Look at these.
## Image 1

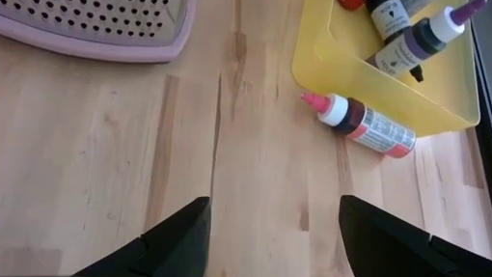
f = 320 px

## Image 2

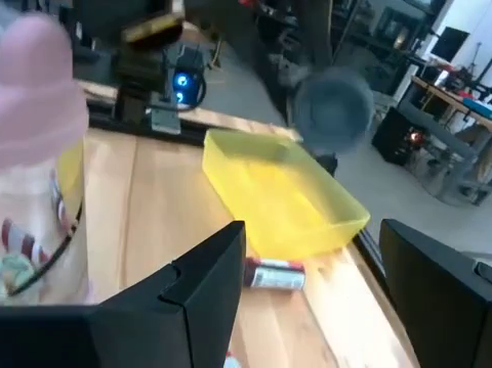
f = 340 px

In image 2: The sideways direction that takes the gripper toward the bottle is left.
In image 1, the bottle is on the right.
